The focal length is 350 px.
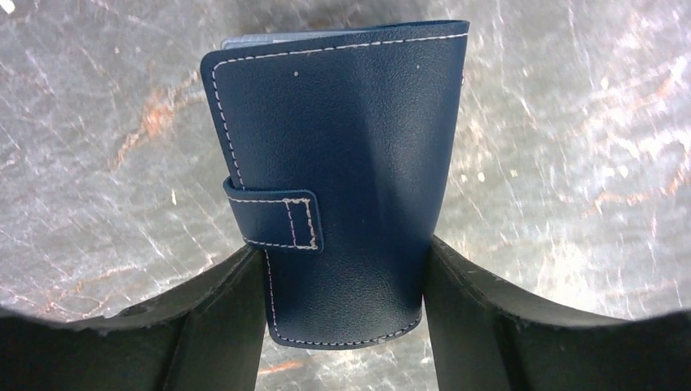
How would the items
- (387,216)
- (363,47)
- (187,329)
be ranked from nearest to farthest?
(187,329), (363,47), (387,216)

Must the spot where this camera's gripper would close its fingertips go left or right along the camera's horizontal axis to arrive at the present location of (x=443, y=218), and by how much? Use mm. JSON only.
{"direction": "right", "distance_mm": 45}

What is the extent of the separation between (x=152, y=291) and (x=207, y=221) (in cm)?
6.2

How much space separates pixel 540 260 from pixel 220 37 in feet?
0.572

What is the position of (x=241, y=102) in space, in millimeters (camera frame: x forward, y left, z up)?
(99, 31, 27)

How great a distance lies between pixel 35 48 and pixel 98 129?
32 mm

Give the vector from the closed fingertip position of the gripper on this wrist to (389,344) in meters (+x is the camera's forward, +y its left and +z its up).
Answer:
(0.063, -0.025, -0.071)

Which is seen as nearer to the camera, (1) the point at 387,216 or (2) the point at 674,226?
(1) the point at 387,216

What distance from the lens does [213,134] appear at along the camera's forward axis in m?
0.142

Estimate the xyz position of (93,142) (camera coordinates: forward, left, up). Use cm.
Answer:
(14.5, 10.7, 2.2)

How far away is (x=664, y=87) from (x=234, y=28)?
0.521ft

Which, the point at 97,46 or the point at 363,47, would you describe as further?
the point at 97,46

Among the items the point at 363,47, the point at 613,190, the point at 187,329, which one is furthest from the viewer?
the point at 613,190

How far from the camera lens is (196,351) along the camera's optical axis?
7.2 cm

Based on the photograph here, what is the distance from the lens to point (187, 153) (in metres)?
0.147

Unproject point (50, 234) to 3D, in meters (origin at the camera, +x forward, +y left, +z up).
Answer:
(0.170, 0.147, -0.018)

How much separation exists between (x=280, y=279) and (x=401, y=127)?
66 millimetres

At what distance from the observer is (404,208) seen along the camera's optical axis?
0.371 ft

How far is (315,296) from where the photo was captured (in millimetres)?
121

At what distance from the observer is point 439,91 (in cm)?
10.3

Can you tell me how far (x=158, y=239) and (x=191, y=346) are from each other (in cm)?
11.9

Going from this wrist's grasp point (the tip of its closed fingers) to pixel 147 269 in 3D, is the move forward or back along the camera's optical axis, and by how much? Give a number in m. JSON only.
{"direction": "forward", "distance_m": 0.032}

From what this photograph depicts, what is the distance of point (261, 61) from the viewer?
9.3 cm

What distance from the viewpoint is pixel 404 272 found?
12.3cm

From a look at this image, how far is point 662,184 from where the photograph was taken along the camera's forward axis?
6.00 inches

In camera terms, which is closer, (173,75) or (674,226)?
(173,75)

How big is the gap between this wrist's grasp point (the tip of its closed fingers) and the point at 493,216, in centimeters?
6.9
